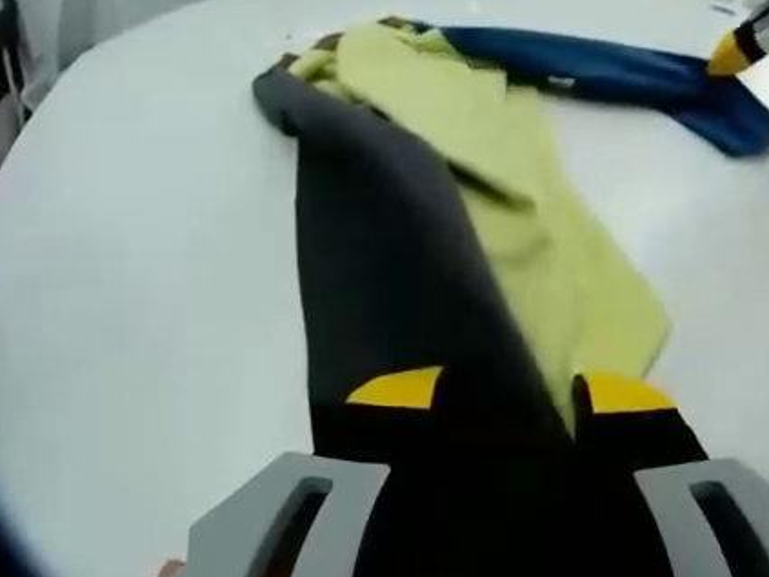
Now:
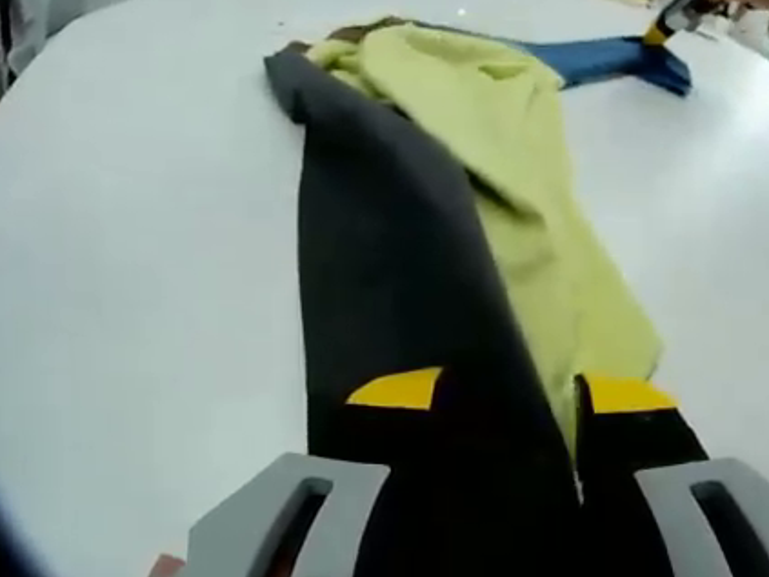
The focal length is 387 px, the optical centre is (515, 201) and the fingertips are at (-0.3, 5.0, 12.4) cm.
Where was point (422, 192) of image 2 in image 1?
[406, 190]
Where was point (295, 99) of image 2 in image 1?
[282, 113]
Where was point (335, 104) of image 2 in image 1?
[317, 114]
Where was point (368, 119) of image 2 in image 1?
[347, 125]
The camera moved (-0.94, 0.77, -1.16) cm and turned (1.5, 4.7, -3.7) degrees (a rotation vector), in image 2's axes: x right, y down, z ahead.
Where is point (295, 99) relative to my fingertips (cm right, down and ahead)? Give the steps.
Same point in image 1: (282, 113)
Lens distortion: too large to triangulate
Estimated depth ≈ 22.0 cm
Right of the camera ≈ -14.6 cm
Down from the camera ≈ -6.7 cm
From the fingertips = (right, down, depth) − fingertips = (-14.6, -6.7, 22.0) − (-0.3, 5.0, 12.4) = (-14.3, -11.7, 9.6) cm
Between the fingers? no
